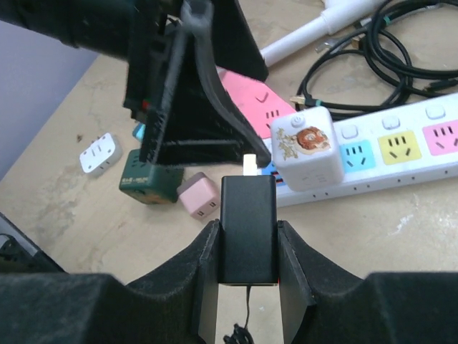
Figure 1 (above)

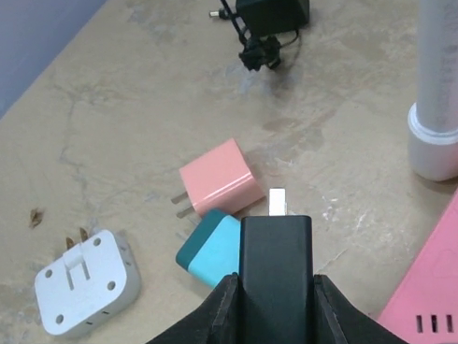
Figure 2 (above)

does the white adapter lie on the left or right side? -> left
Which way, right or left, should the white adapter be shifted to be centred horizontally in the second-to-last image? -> left
